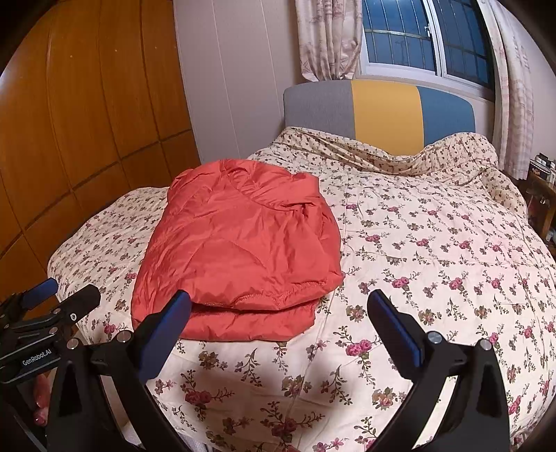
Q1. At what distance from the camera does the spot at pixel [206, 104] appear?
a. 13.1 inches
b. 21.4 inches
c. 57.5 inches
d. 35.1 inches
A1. c.

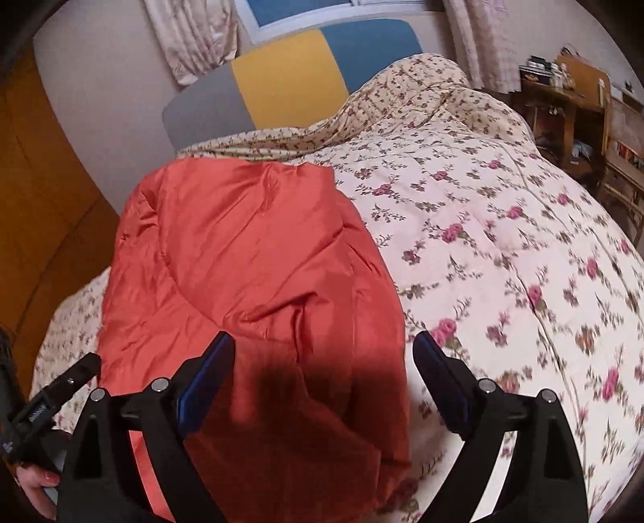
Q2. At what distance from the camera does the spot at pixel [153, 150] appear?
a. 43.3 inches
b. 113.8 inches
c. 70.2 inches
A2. a.

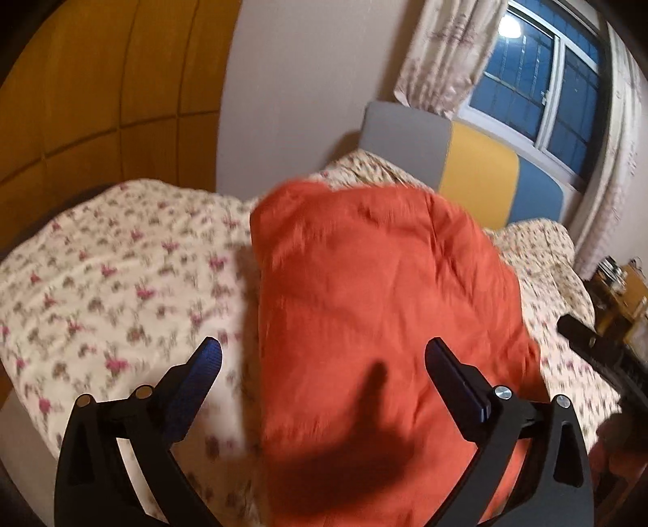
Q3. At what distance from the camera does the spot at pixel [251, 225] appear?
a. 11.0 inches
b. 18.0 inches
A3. a.

